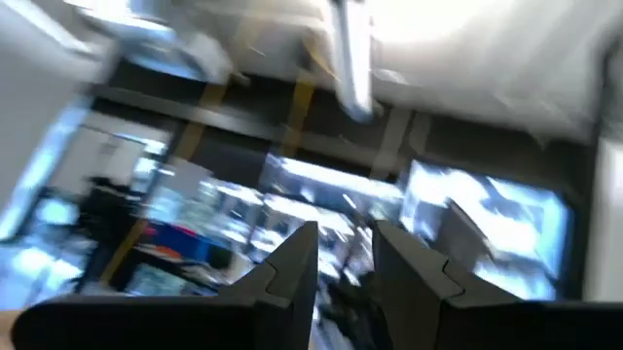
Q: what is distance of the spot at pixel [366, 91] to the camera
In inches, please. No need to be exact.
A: 110in
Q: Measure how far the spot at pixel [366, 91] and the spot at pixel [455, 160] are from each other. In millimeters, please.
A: 1236mm
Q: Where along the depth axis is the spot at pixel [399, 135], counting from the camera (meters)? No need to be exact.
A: 3.41m
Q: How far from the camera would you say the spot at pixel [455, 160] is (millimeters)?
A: 3239mm
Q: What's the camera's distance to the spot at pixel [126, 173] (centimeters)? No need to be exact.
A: 348cm
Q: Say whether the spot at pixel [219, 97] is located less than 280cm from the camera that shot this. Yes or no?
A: no
